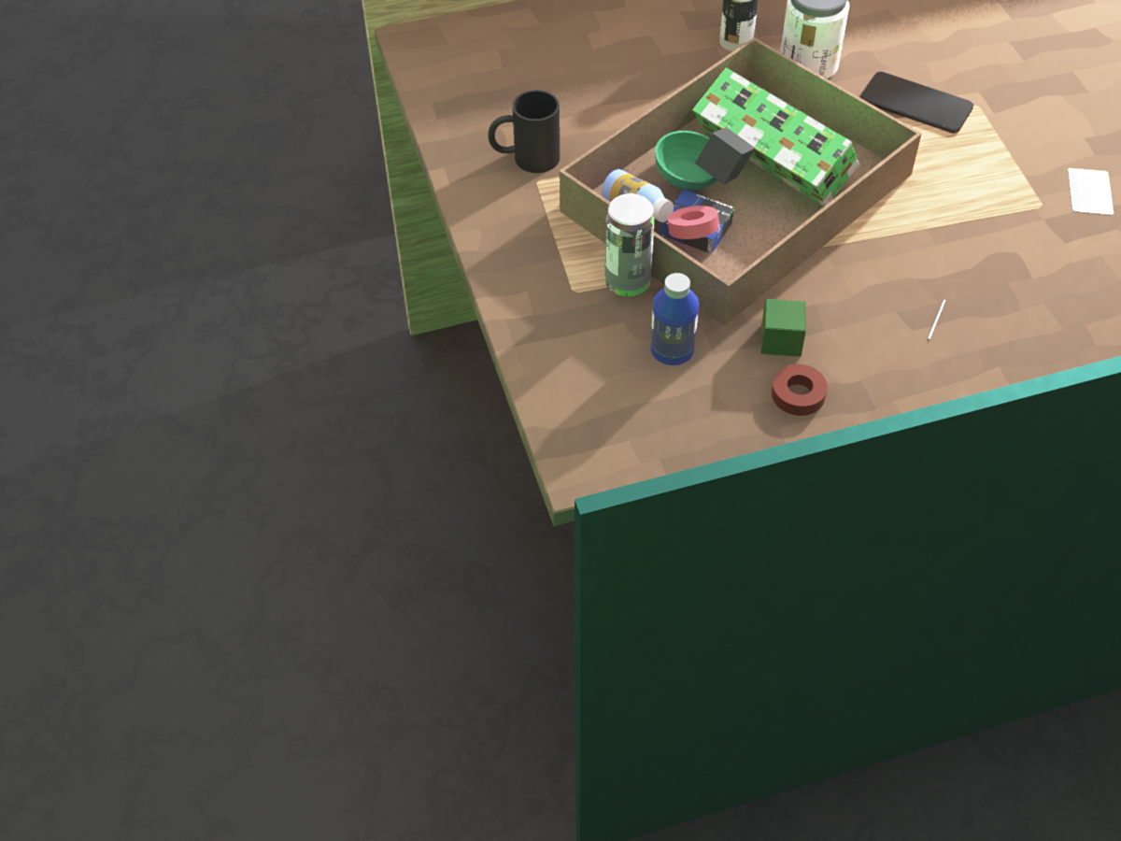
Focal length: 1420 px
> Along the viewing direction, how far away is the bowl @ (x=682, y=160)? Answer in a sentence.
The z-distance from the camera to the bowl @ (x=682, y=160) is 6.5 ft.
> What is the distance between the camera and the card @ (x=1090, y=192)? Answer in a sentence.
The camera sees the card @ (x=1090, y=192) at a depth of 6.5 ft.
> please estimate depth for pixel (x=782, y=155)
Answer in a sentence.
The z-distance from the camera to pixel (x=782, y=155) is 6.3 ft.
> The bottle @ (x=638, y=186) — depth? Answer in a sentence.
The z-distance from the camera to the bottle @ (x=638, y=186) is 6.2 ft.
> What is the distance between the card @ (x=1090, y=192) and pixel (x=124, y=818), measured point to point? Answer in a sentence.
The distance of the card @ (x=1090, y=192) from pixel (x=124, y=818) is about 5.6 ft.
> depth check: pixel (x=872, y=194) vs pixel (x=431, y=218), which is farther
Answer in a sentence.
Checking pixel (x=872, y=194) against pixel (x=431, y=218), the farther from the camera turns out to be pixel (x=431, y=218).
